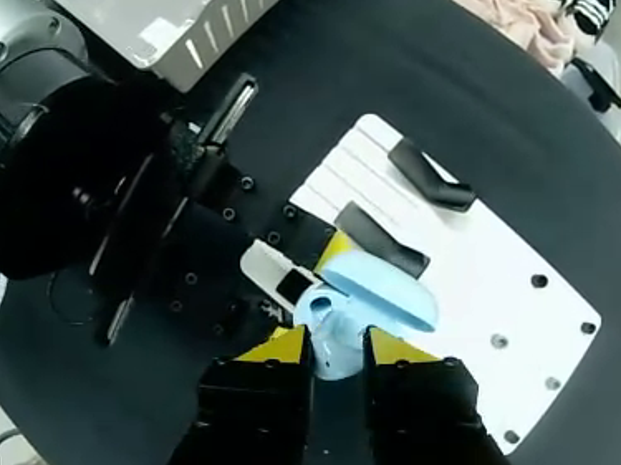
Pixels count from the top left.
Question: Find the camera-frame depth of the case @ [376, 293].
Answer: 11.8 centimeters

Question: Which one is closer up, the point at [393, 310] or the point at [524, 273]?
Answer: The point at [393, 310]

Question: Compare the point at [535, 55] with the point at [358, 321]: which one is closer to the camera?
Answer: The point at [358, 321]

